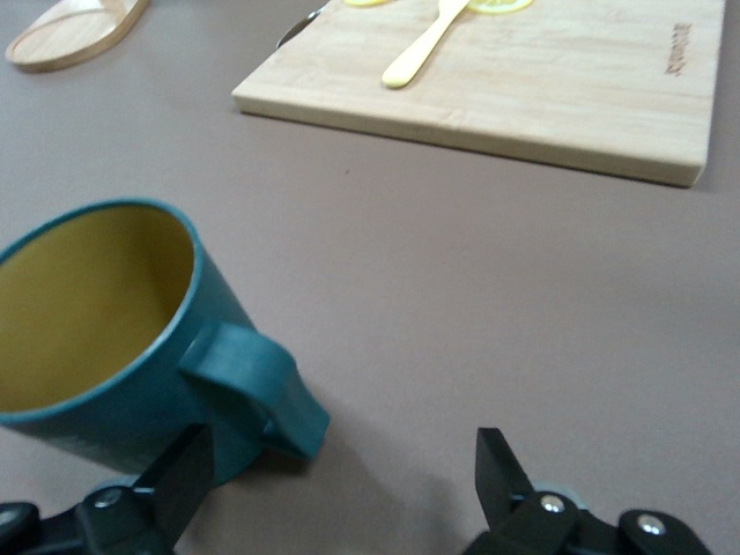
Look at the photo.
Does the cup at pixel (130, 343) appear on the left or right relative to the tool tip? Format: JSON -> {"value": "left"}
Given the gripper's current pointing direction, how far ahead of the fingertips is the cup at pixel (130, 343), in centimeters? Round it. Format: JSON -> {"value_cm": 4}
